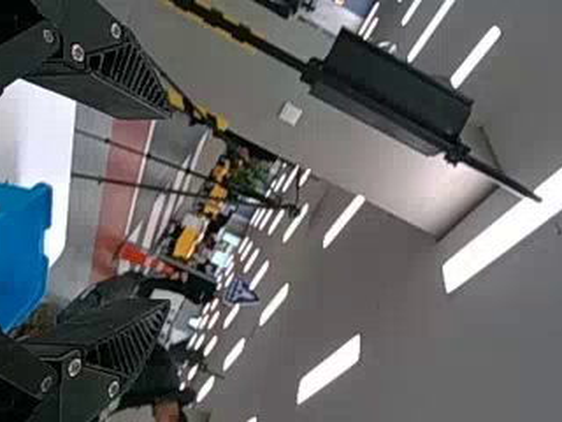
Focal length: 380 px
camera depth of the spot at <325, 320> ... 15 ft.
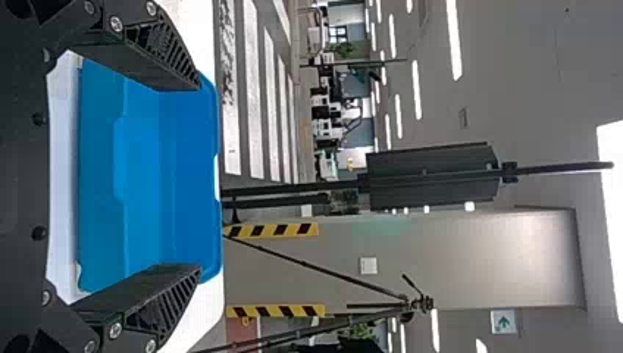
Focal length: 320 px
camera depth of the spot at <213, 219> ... 2 ft.
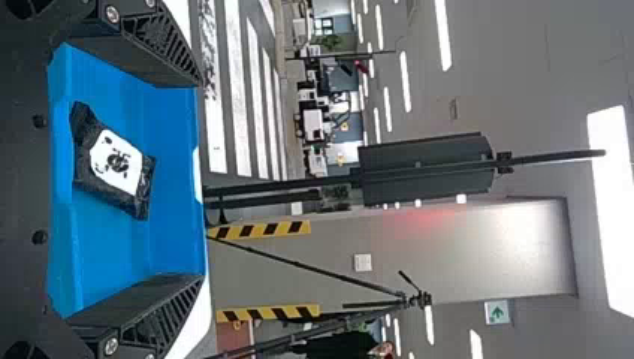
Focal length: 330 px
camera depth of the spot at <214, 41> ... 10 ft.
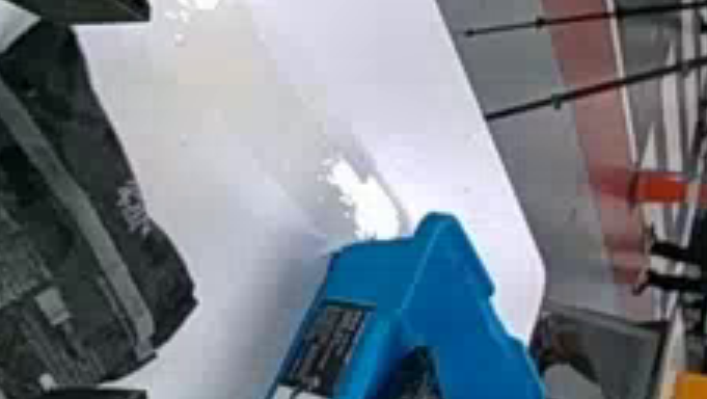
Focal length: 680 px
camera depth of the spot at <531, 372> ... 2 ft.
